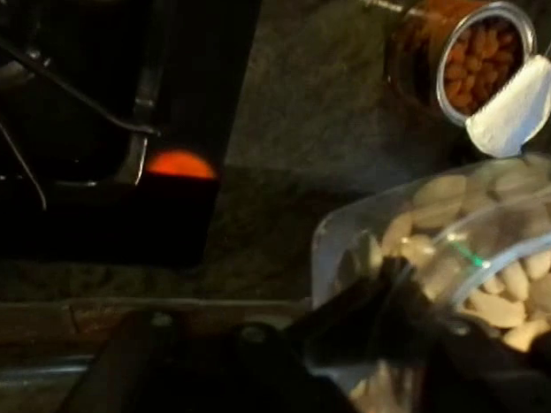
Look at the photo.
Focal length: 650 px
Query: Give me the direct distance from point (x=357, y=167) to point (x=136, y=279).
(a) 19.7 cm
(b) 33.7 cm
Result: a
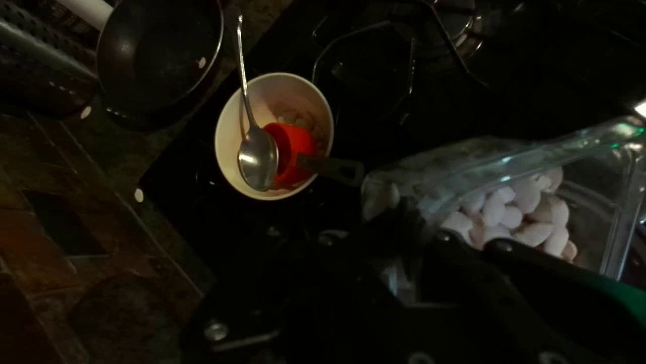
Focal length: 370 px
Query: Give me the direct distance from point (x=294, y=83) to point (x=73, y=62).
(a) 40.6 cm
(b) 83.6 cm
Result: a
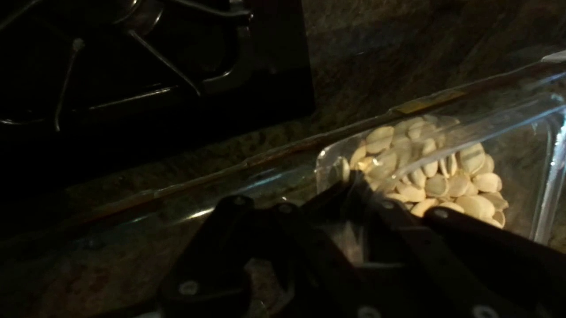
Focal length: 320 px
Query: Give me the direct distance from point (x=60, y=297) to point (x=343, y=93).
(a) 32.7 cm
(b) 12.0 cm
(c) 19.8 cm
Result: a
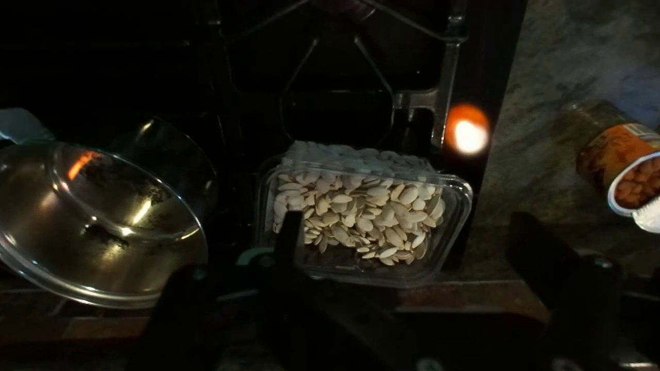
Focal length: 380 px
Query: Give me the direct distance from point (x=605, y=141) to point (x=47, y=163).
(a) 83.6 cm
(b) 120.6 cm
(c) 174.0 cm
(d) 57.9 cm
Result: d
